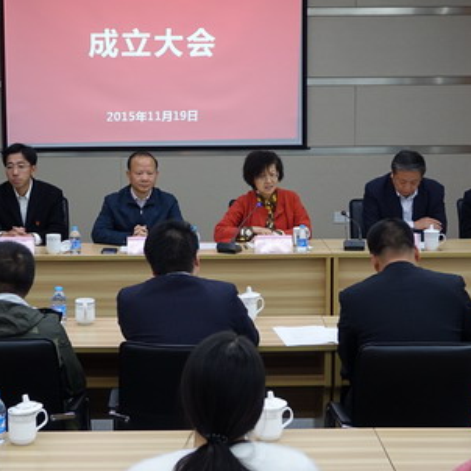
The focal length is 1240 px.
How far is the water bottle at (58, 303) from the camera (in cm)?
524.5
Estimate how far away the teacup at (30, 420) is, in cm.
367.3
